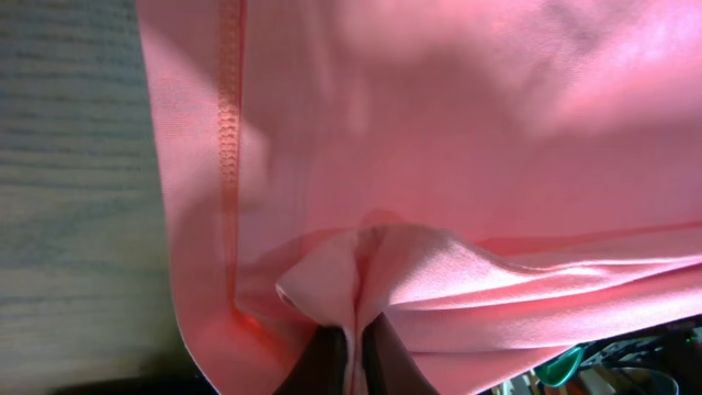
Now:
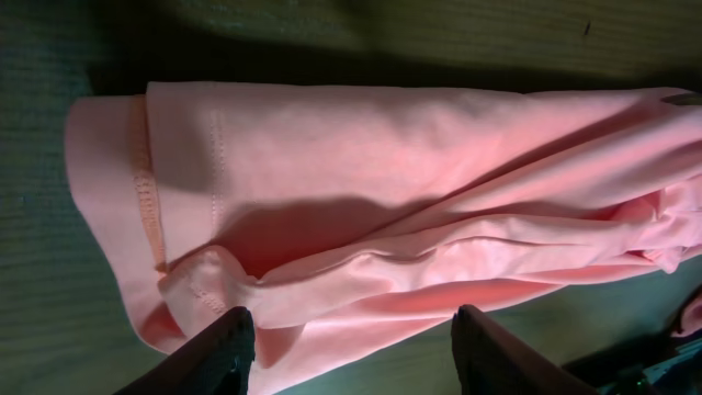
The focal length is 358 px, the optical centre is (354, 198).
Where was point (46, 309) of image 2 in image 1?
[91, 137]
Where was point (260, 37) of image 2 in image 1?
out of view
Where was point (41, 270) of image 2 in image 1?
[83, 84]
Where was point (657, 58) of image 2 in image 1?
out of view
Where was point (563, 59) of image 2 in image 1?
out of view
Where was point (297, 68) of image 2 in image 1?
out of view
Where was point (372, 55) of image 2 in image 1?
out of view
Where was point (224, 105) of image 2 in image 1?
out of view
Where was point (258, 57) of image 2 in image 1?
out of view
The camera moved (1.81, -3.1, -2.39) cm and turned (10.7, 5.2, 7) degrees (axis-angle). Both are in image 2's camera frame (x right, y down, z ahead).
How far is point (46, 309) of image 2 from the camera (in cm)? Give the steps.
Match in image 1: (91, 137)
Lens distortion: small
With the camera's turn undone = (91, 137) rotated by (-10.7, -5.2, -7) degrees = (37, 239)
Parallax in y = 239 − 309 = -70 px
Pixels from centre = 239 − 198 = 41 px
Depth = (focal length × move down − pixels from centre × move ahead) ÷ parallax = (358 × (-3.1) − 41 × (-2.39)) ÷ (-70) = (-1109.8 − (-97.99)) ÷ (-70) = -1011.81 ÷ (-70) = 14.5 cm
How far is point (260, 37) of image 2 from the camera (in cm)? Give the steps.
Match in image 1: out of view, so can't triangulate
Depth by eye ≈ 11.4 cm
